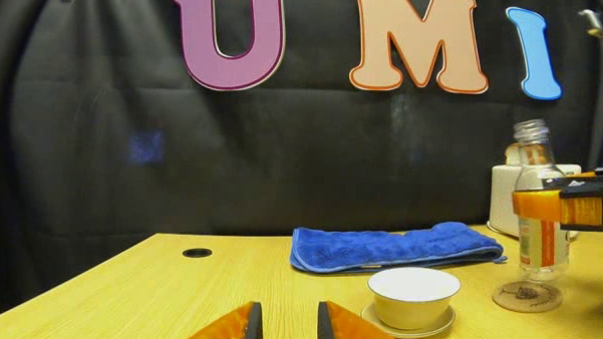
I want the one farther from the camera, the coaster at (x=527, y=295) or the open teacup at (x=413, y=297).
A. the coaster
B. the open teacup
A.
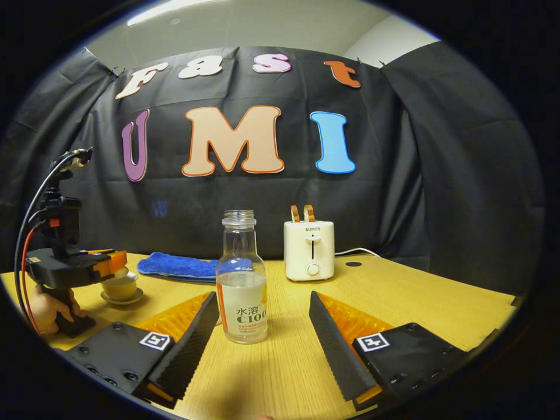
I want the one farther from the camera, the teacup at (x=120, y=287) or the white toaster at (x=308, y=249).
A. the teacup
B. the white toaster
B.
